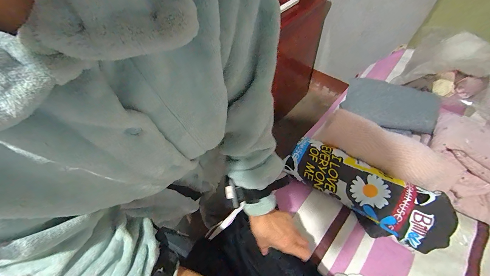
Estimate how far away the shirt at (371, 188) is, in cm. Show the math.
Endpoints: (284, 158), (453, 233)
Real size ≈ 46.3 cm
Size in pixels = sqrt((453 - 284)^2 + (233 - 158)^2) = 185 px
Focal length ≈ 210 px
Depth = focal length * real size / size in pixels = 210 * 46.3 / 185 = 52.6 cm
